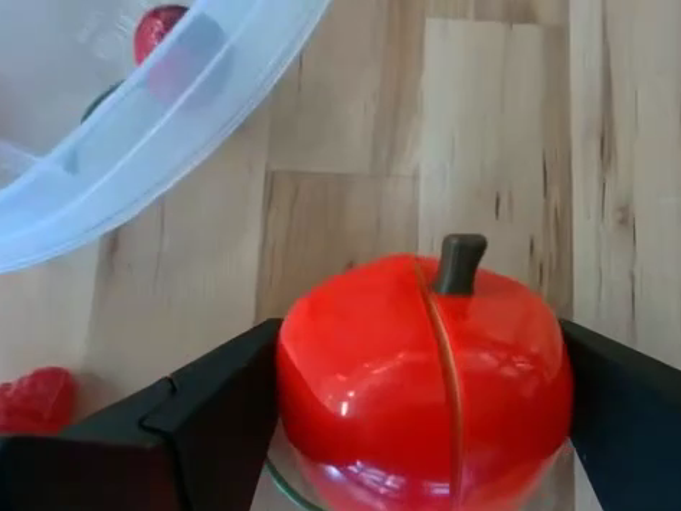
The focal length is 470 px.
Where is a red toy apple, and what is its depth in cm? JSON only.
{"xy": [426, 373], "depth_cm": 7.9}
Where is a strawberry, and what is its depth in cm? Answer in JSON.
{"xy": [26, 406], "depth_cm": 10.5}
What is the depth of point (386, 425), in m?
0.078
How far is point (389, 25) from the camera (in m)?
0.137
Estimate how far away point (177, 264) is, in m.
0.126
